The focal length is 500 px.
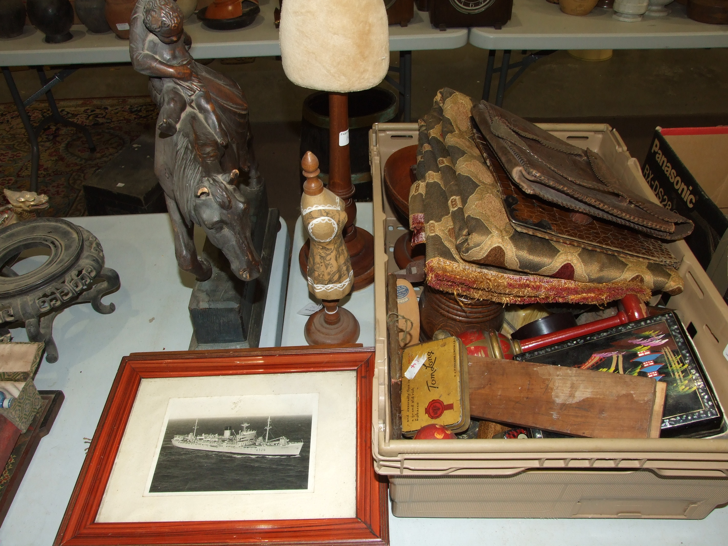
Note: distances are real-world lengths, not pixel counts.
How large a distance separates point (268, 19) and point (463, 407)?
1.80m

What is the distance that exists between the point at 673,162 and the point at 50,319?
4.89 feet

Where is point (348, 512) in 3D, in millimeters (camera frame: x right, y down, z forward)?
(-25, 394, 825)

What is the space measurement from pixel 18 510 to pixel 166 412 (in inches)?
12.1

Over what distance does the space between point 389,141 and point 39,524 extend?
112 cm

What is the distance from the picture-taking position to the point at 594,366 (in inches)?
35.4

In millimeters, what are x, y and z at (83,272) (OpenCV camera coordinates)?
(-610, 0, 1089)

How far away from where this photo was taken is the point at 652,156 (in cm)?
130

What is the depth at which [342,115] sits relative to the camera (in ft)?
3.54

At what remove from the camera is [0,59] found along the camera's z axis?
1863mm

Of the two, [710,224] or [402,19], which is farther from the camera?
[402,19]

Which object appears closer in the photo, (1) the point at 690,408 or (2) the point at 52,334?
(1) the point at 690,408

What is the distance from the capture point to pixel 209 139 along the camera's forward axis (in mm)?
843

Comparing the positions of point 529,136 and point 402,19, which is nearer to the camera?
point 529,136

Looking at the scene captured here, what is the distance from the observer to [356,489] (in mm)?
847

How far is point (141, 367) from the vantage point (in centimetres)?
101

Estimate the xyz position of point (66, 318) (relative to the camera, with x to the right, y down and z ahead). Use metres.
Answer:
(-0.74, 0.11, 1.24)

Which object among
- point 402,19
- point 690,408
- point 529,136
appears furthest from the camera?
point 402,19

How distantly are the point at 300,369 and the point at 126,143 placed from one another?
7.48 ft

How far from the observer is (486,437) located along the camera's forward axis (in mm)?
901

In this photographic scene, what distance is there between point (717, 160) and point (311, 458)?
4.43 ft

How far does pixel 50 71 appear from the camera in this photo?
10.5 feet

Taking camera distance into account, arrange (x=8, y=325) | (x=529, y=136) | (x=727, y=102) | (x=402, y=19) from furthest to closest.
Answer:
(x=727, y=102) > (x=402, y=19) > (x=8, y=325) > (x=529, y=136)
